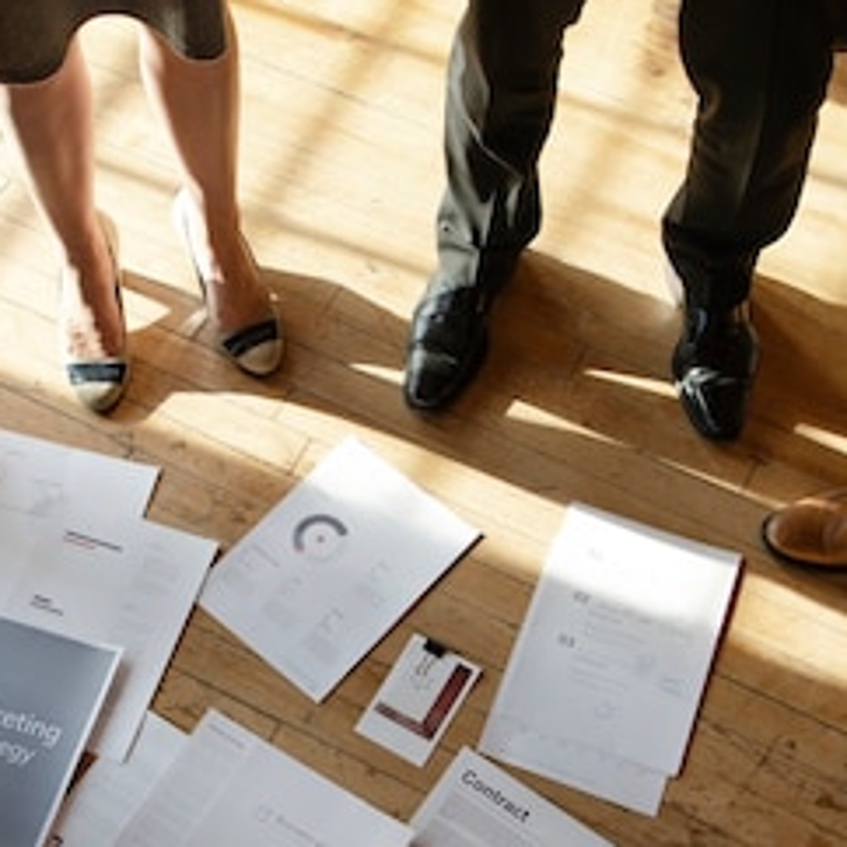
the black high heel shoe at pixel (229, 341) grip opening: 0.07 metres.
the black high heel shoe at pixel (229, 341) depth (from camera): 1.85 metres.
